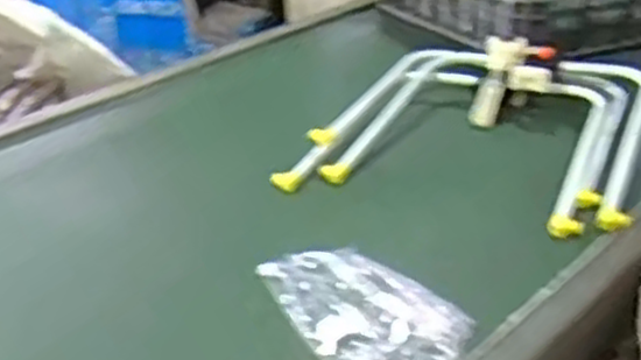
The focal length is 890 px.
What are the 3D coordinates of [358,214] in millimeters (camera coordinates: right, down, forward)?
(73, 67, 1709)

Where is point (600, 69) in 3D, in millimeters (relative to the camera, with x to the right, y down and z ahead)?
(516, -203, 1654)

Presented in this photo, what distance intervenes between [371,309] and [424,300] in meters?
0.076

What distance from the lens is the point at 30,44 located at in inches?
108.79

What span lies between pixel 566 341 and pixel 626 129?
0.559m

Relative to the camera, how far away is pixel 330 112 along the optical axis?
2.208m

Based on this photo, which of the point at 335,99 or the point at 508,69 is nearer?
the point at 508,69

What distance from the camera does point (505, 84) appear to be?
5.663ft

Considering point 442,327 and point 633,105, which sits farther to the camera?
point 633,105

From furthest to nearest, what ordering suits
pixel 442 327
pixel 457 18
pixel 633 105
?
pixel 457 18, pixel 633 105, pixel 442 327

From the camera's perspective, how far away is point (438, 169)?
169.9cm

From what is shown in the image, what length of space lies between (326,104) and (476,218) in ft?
2.204

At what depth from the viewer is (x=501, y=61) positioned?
1758 millimetres

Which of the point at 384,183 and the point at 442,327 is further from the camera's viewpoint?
the point at 384,183

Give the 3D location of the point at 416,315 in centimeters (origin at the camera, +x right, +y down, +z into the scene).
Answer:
(11.1, 15.5, 101.9)

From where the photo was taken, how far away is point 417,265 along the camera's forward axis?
167.7cm

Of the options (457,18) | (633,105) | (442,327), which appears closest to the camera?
(442,327)

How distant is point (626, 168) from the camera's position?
4.594 ft

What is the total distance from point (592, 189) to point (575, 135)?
12.01 inches

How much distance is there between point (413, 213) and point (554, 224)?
43.1 centimetres

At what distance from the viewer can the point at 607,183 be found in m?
1.401

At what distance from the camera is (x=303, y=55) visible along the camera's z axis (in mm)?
2197

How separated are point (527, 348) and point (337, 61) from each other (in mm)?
1254
